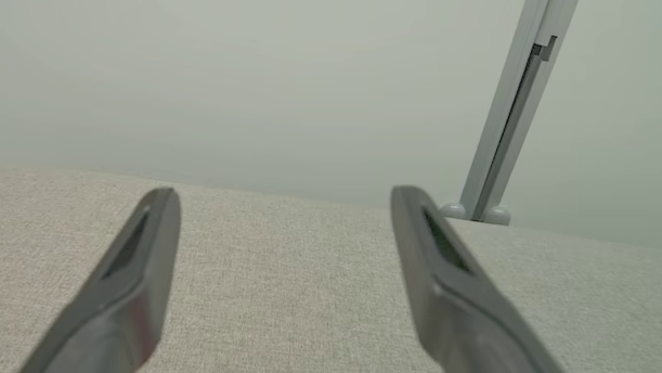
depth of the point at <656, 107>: 30 inches
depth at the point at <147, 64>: 26 inches
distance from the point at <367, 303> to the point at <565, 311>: 6 inches
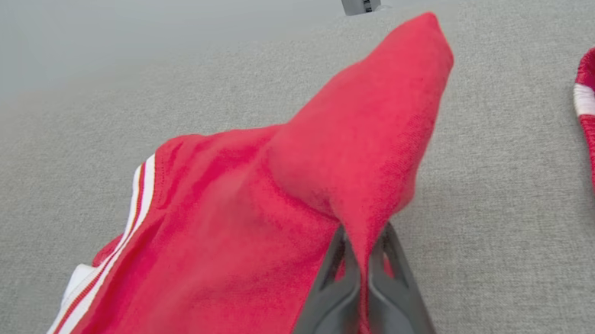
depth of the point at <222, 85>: 14 inches
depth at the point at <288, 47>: 15 inches
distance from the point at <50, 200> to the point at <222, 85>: 6 inches
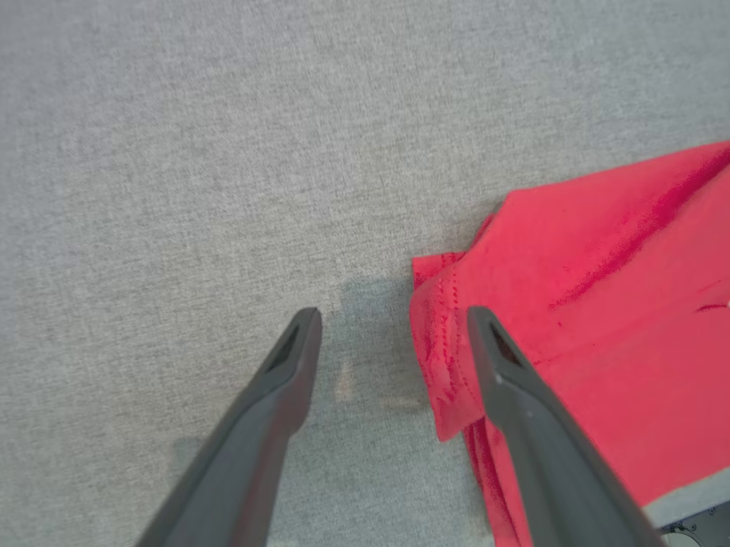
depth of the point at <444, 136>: 6 inches
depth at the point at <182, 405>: 6 inches
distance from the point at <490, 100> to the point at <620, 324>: 4 inches
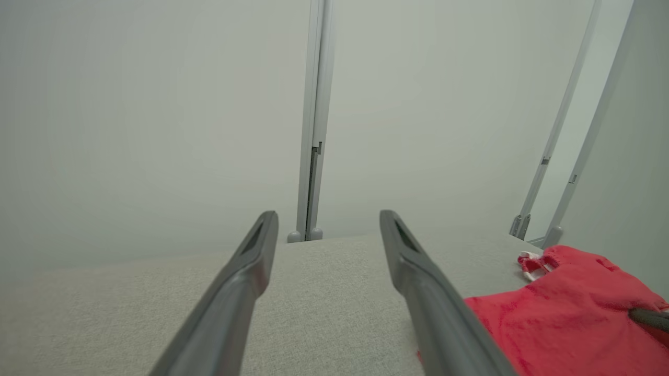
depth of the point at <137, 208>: 22 inches
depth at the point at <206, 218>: 25 inches
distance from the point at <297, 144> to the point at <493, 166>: 29 inches
